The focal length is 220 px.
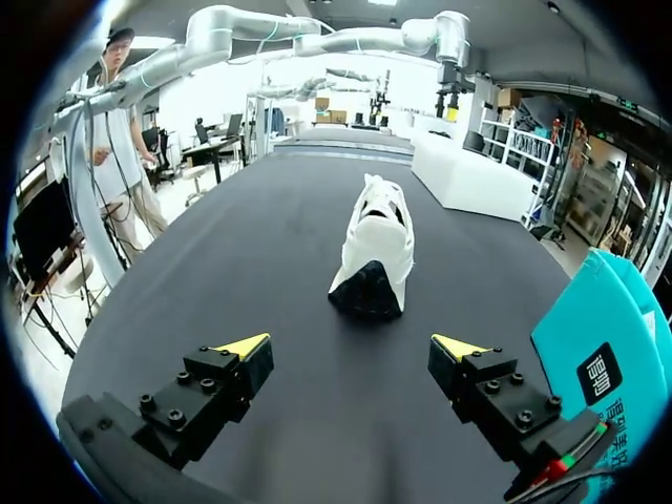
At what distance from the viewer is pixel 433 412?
16.1 cm

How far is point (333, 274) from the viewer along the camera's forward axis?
30.4 centimetres

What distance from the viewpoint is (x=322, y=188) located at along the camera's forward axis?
0.569 m

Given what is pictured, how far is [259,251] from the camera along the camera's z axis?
0.330 meters

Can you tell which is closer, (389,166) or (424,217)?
(424,217)

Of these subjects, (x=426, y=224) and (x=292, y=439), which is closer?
(x=292, y=439)

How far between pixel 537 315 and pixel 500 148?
4675 mm

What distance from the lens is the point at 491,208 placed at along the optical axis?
1.759ft

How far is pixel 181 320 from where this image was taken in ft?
0.677

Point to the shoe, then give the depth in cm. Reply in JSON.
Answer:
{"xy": [375, 250], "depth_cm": 20.8}

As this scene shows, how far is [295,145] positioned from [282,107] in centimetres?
352.6

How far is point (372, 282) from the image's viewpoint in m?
0.217

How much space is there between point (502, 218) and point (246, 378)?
71.7cm

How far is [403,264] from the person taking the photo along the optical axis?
0.220m

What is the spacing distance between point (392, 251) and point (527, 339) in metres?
0.245

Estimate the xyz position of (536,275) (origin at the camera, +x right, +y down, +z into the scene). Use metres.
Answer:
(0.389, 0.037, 0.345)

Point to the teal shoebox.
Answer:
[599, 347]

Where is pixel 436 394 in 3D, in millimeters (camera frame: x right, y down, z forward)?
(83, 134, 176)
